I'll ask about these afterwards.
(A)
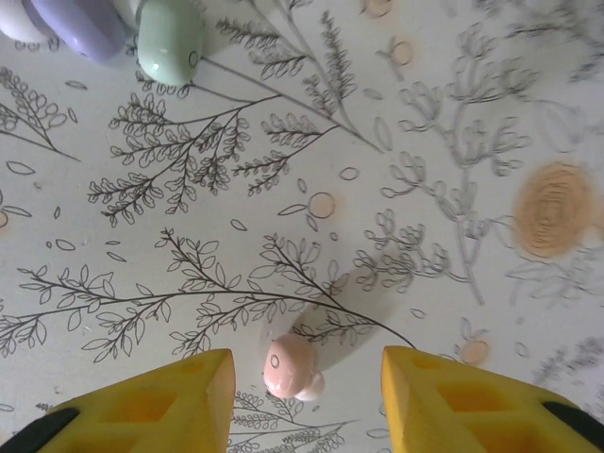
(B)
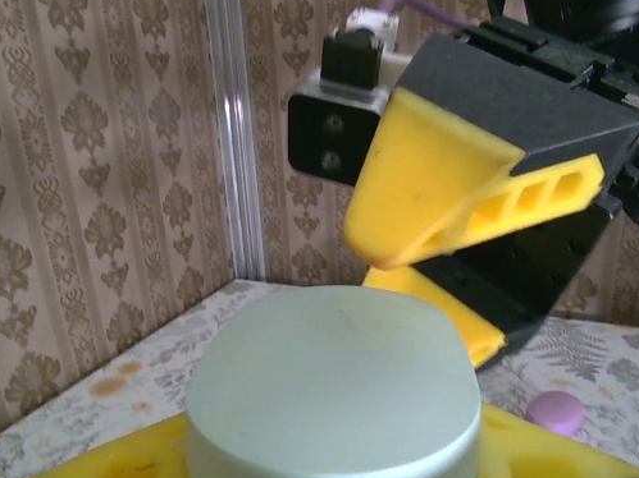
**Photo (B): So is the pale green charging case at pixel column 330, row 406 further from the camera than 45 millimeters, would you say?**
yes

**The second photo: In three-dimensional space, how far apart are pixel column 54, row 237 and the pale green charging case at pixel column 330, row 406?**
It comes to 597 millimeters.

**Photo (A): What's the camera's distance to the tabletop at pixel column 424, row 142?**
Looks like 126 millimeters.

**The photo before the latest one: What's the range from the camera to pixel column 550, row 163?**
That's 141 millimeters.

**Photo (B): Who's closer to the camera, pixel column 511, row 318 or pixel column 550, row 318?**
Pixel column 511, row 318 sits closer.

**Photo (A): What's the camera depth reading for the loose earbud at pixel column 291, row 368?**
About 120 millimeters from the camera.

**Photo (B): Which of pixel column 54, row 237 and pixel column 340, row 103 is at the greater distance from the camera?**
The more distant is pixel column 54, row 237.

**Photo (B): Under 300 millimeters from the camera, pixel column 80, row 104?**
no

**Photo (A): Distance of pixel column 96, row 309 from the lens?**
Around 113 millimeters.

